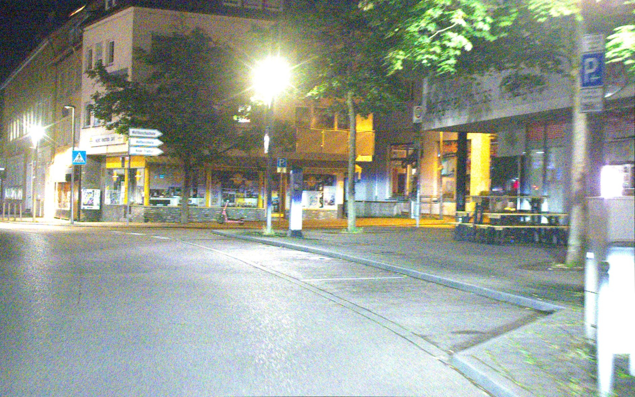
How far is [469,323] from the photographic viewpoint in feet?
40.9

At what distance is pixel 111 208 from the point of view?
58173 millimetres

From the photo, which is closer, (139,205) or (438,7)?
(438,7)

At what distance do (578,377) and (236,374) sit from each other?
2702 mm

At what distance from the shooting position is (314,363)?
9.84 meters

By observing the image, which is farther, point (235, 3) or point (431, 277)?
point (235, 3)

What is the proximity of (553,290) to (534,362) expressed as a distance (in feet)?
19.3

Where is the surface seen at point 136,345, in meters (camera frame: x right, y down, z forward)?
(-1.71, 1.43, 10.80)

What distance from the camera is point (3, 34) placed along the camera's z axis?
94.4 feet

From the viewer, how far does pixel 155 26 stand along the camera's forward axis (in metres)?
51.1

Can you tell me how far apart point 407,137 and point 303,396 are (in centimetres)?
5670

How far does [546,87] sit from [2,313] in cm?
1282

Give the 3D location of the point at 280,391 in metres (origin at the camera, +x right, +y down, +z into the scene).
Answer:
(-0.26, 1.47, 8.52)

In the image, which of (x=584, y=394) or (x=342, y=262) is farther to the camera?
(x=342, y=262)

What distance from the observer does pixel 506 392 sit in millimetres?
7960

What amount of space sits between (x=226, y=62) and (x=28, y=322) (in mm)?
37739

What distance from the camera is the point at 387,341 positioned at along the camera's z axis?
11101mm

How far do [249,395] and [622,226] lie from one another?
3.45 m

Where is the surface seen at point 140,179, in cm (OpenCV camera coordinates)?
(-850, -71, 5505)

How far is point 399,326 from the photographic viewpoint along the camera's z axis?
12.3 m

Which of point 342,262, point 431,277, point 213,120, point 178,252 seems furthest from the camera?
point 213,120

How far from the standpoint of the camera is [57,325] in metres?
12.3

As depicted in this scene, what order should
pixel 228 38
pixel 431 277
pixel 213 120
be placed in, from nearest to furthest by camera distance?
pixel 431 277 → pixel 213 120 → pixel 228 38
